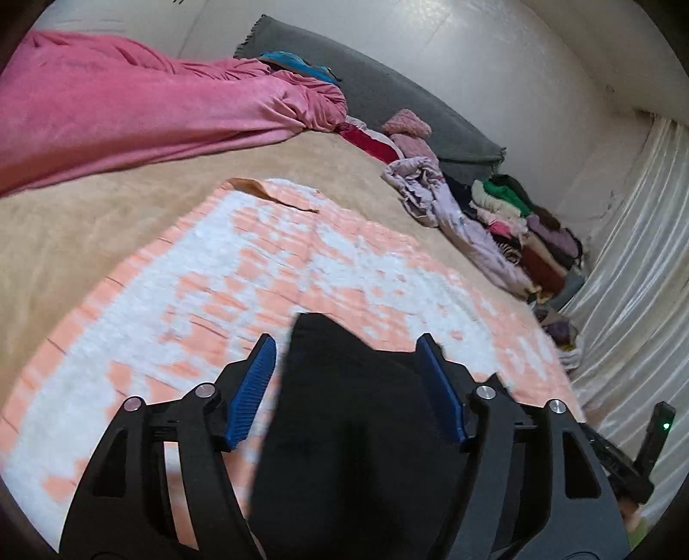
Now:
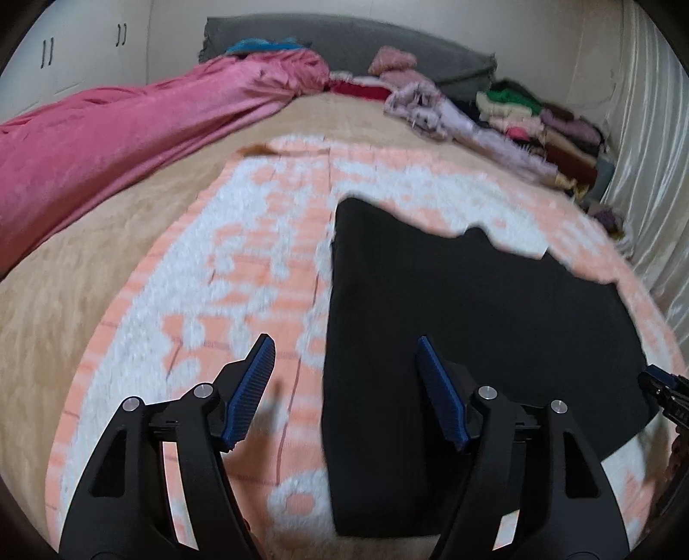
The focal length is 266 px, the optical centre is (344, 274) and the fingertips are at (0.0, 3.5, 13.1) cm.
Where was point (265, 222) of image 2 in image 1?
[233, 284]
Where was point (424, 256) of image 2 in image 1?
[378, 375]
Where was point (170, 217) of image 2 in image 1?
[142, 235]
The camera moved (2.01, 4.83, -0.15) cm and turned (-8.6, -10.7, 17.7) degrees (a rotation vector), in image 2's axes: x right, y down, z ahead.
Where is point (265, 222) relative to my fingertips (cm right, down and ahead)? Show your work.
In image 1: (233, 284)
Lens distortion: too large to triangulate
Depth ≈ 24.5 cm
Right of the camera ≈ -7.5 cm
Down from the camera ≈ -5.0 cm
From the fingertips = (right, down, depth) − fingertips = (-7.5, -5.0, 24.5) − (0.0, 3.5, 13.1) = (-7.5, -8.5, 11.4) cm
Between the fingers? no
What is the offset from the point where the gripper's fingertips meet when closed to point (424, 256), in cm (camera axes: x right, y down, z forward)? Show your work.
In image 1: (378, 375)
Lens distortion: too large to triangulate
Depth ≈ 19.6 cm
Right of the camera ≈ 6.1 cm
Down from the camera ≈ -1.4 cm
From the fingertips = (right, down, depth) − fingertips = (6.1, -1.4, 19.6) − (0.0, 3.5, 13.1) = (6.1, -4.9, 6.5) cm
Between the fingers? no
